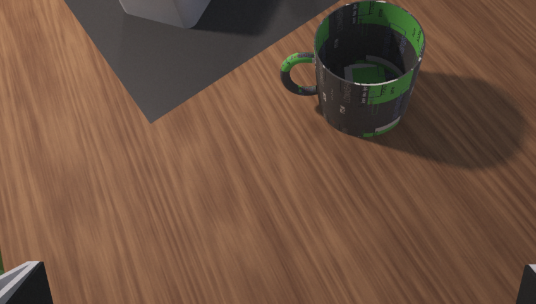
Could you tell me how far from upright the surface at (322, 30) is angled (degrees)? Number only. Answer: 1
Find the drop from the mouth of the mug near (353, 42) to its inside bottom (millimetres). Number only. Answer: 91
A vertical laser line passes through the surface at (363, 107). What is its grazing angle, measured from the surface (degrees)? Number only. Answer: 1
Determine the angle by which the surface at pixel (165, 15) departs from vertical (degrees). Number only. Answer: 0
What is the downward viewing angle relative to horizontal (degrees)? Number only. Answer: 62
